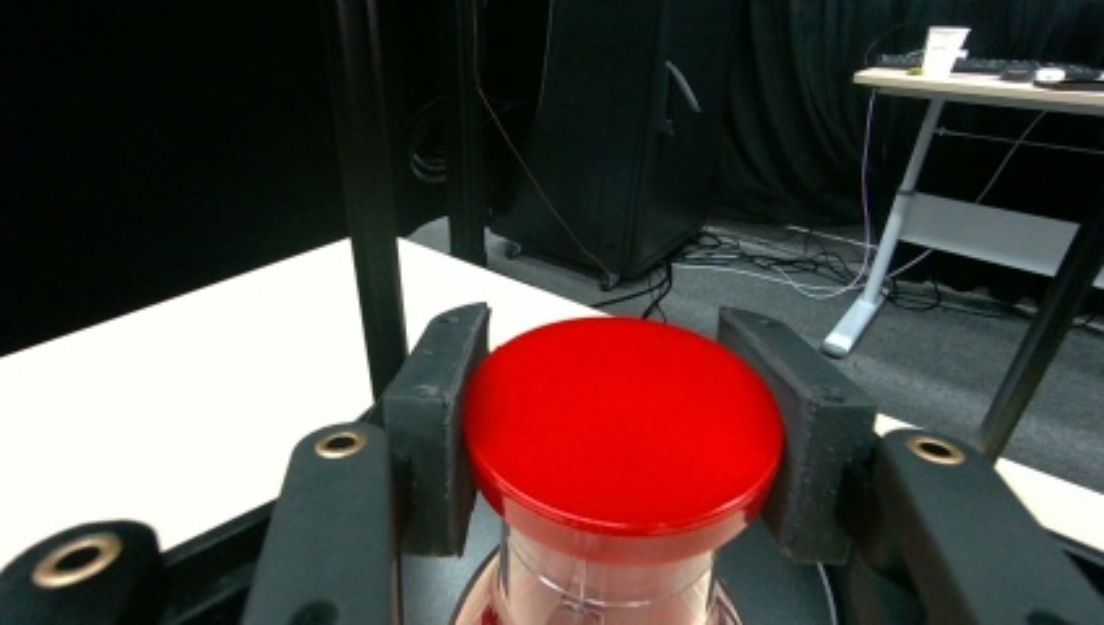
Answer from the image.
What's the grasp width for the round red lid located at (623,423)? -> 4.1 centimetres
Work out how far the round red lid located at (623,423) is from the camera's viewpoint. -> 7.6 centimetres
